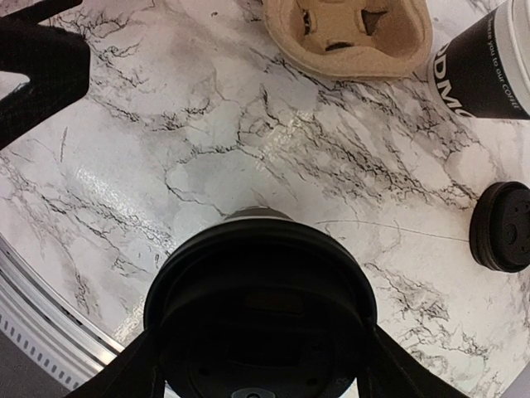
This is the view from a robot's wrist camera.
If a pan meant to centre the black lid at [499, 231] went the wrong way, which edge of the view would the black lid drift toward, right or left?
Right.

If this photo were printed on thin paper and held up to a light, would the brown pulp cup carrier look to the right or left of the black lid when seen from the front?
Left.

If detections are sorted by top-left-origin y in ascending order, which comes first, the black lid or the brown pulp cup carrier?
The brown pulp cup carrier.

